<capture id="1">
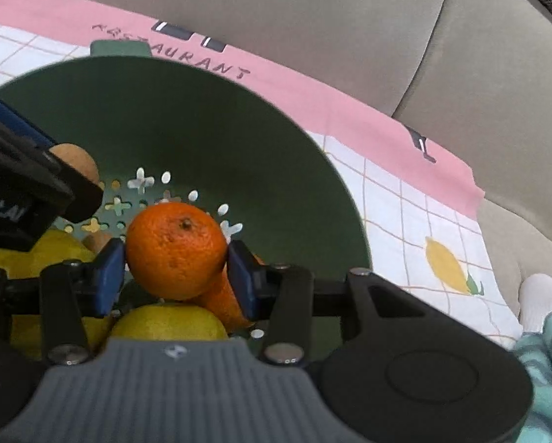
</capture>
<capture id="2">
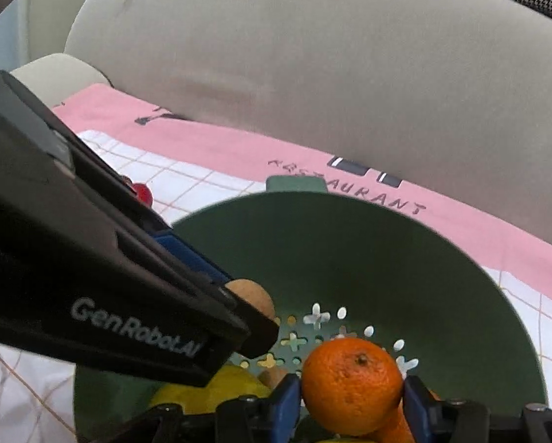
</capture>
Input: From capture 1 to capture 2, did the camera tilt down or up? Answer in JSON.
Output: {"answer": "up"}
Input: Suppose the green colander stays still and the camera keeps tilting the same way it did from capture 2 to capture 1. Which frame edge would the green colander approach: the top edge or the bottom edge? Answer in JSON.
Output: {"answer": "the top edge"}
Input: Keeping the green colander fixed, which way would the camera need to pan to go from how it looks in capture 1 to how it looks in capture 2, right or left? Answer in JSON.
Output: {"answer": "left"}
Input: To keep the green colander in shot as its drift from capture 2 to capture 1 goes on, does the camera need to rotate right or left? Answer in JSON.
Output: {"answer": "left"}
